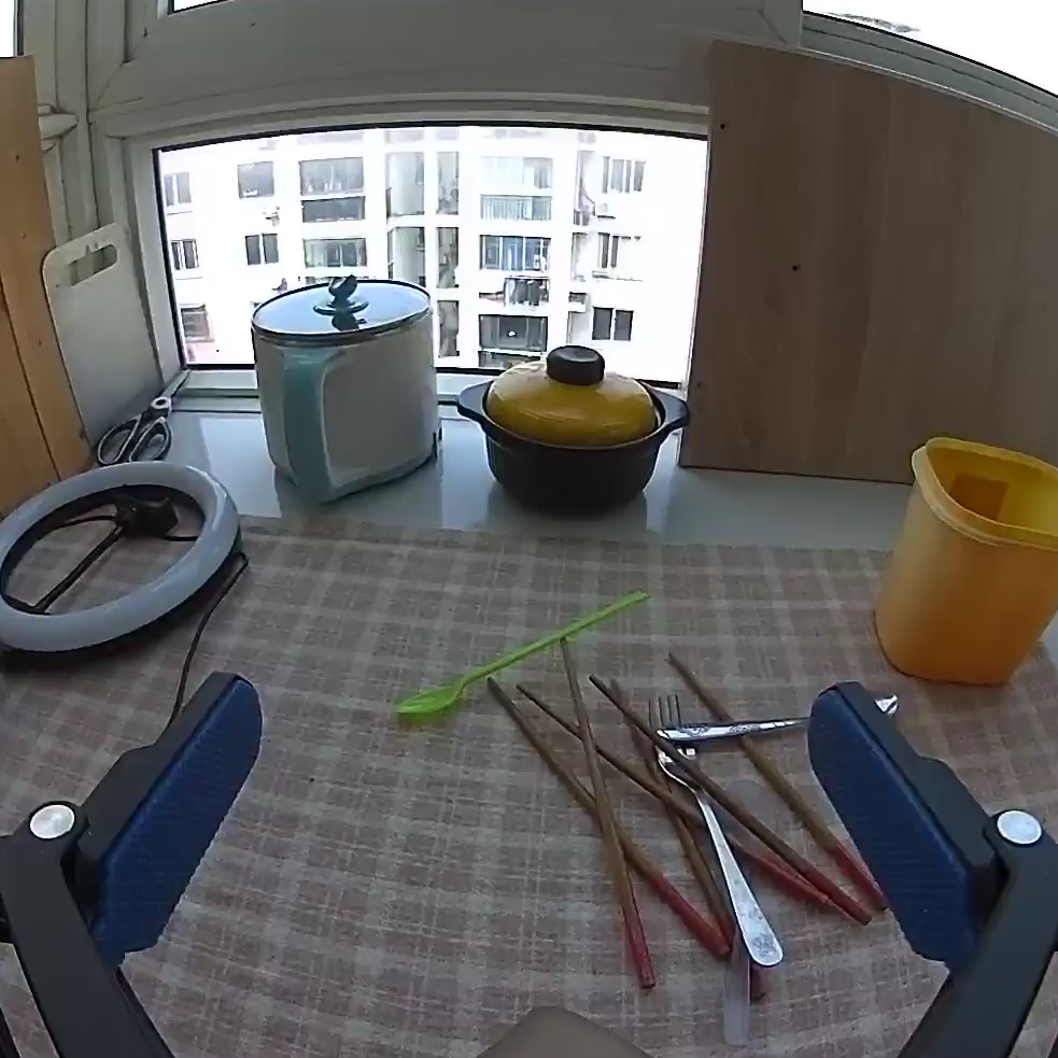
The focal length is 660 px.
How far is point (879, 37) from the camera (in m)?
0.489
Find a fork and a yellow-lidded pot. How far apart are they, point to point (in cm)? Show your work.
Fork: at (761, 944), depth ~ 24.7 cm
Yellow-lidded pot: at (558, 399), depth ~ 53.2 cm
Offset across the image ~ 30.3 cm
Depth offset = 53.2 - 24.7 = 28.5 cm
Straight-line distance = sqrt(offset across the image**2 + depth offset**2) = sqrt(30.3**2 + 28.5**2) = 41.6 cm
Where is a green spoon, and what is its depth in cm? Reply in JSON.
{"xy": [426, 701], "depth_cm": 38.7}
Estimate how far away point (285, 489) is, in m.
0.580
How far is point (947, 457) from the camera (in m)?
0.408
